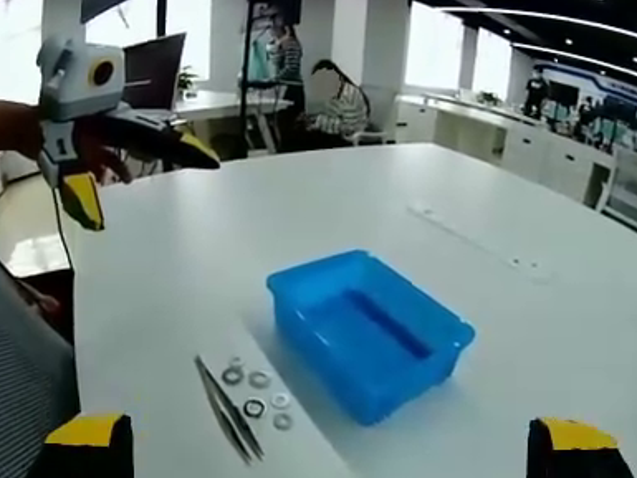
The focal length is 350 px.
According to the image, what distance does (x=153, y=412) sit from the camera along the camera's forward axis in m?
0.239

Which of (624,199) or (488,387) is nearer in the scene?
(488,387)

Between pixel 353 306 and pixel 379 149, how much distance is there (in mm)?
819

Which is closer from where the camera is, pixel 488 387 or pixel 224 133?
pixel 488 387

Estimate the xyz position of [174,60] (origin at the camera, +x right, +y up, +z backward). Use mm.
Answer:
(-394, 491, -807)

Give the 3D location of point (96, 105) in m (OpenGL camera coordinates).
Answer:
(-0.201, 0.125, -0.254)

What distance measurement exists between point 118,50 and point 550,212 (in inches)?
35.00

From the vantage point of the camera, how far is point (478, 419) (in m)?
0.245

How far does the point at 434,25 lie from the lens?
4.472m

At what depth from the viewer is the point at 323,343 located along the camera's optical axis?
0.265 metres

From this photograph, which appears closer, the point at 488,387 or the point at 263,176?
the point at 488,387

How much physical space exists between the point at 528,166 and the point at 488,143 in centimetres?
112.1

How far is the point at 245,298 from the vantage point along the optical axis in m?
0.386

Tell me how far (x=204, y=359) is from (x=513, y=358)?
0.311 metres

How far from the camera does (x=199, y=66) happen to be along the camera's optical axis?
3.733 m

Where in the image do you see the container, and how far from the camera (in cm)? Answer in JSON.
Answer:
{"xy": [369, 333], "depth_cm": 34.1}

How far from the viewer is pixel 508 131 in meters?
2.375

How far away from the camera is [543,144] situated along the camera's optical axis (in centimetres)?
215.5
